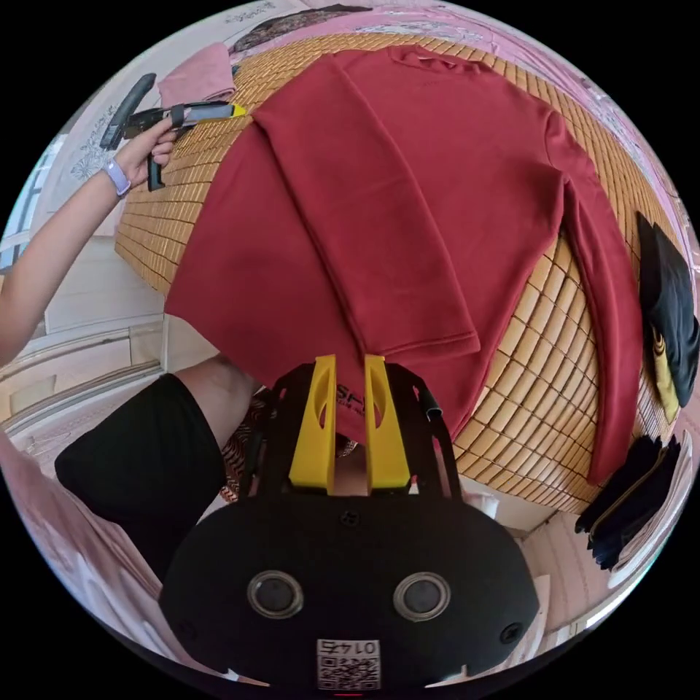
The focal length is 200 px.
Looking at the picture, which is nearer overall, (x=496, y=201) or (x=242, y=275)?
(x=496, y=201)

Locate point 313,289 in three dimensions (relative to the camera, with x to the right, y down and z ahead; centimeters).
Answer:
(-4.0, -7.3, 20.9)

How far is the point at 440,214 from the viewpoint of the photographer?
0.546 feet

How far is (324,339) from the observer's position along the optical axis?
219 mm

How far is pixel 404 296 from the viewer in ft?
0.63

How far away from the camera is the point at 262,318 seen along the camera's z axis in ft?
0.75

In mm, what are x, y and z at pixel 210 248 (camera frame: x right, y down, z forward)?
(-195, -151, 219)

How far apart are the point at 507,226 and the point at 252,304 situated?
307mm

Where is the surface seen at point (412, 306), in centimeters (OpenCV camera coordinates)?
(6.0, -5.0, 19.3)

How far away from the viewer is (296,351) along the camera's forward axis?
8.91 inches

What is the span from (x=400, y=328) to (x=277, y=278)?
0.482 feet

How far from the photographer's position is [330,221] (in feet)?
0.61

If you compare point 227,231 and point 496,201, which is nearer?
point 496,201

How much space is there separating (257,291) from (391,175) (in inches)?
7.85

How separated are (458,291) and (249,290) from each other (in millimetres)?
234

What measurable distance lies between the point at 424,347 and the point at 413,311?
0.123 feet

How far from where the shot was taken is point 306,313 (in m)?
0.22

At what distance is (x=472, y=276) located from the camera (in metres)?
0.17

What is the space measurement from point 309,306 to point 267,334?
6.3 centimetres

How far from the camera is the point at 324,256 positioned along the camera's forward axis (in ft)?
0.64
